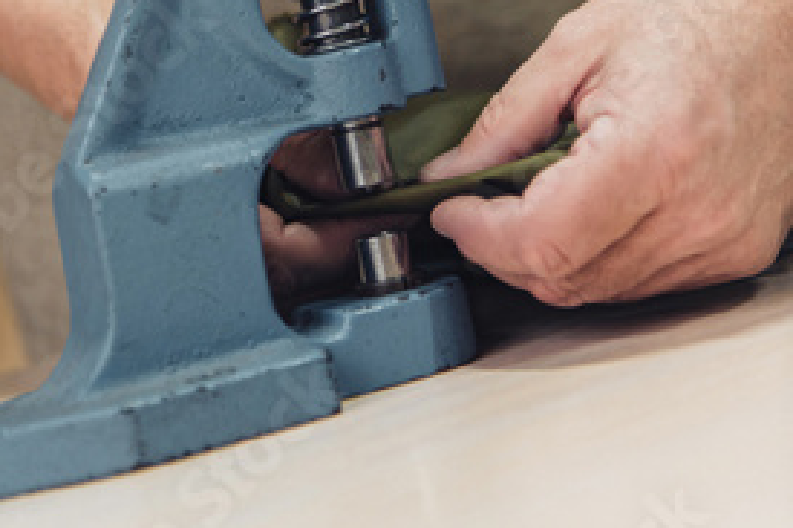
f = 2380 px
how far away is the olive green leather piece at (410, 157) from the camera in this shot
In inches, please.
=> 33.0in
